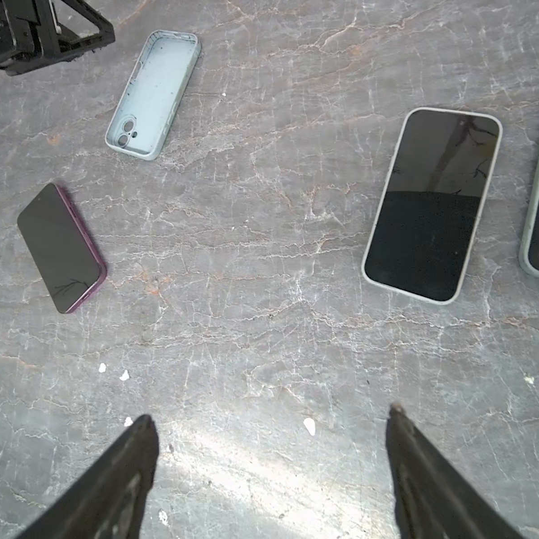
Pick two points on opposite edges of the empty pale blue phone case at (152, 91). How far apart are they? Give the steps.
True span ≈ 15.4 cm
Edge pixels: (128, 154), (177, 31)
Span in the image = √((177 − 128)² + (154 − 31)²) = 132 px
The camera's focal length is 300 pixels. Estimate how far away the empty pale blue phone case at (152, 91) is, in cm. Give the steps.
Depth = focal length × true span / span in the image = 300 × 15.4 / 132 = 35.0 cm
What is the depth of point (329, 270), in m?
0.273
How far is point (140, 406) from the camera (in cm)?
29.9
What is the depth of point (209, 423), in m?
0.277
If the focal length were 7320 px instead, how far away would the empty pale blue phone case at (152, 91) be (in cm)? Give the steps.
Depth = focal length × true span / span in the image = 7320 × 15.4 / 132 = 854.0 cm
